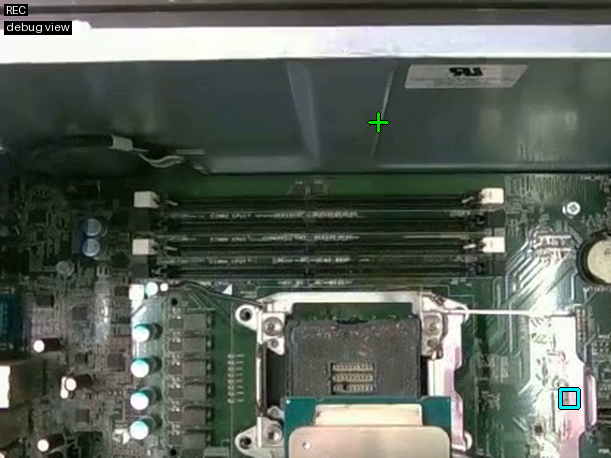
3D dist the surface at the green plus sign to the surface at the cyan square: 4.7 inches
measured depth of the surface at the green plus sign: 7.7 inches
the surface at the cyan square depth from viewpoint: 8.0 inches
